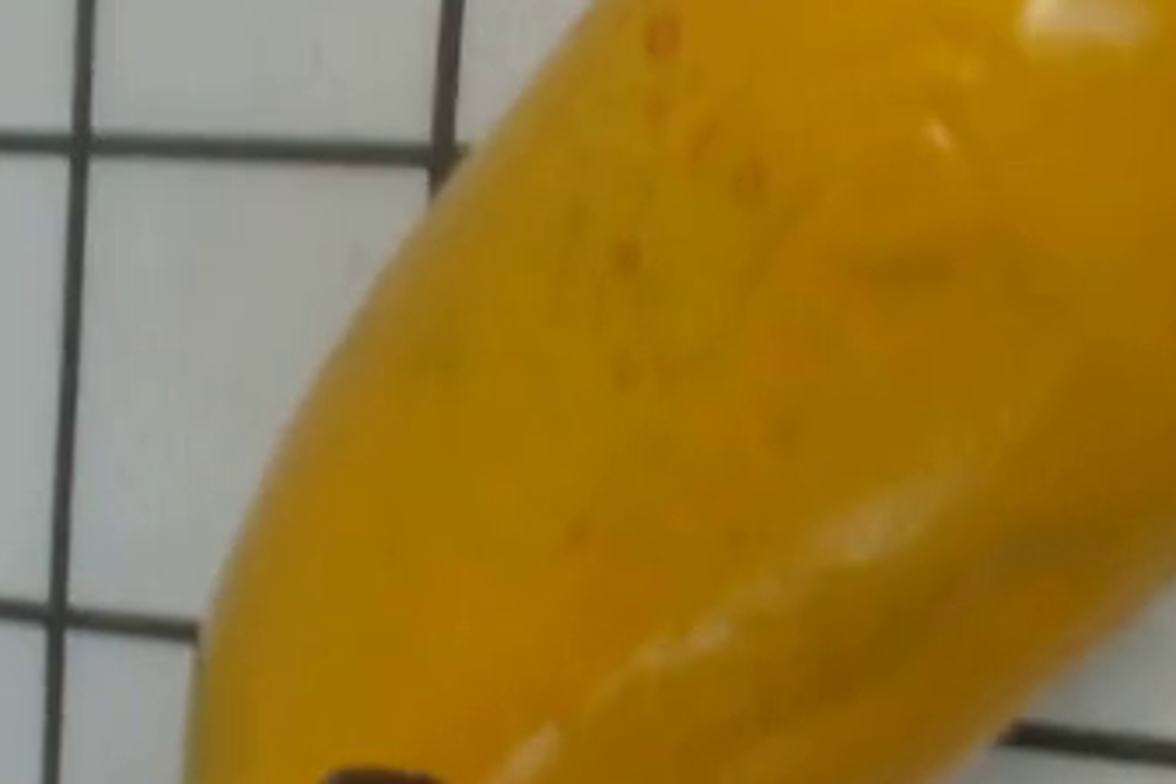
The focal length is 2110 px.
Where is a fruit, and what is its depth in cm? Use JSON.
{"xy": [943, 225], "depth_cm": 13.5}
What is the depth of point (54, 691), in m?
0.220
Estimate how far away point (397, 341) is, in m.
0.158
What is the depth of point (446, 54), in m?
0.200
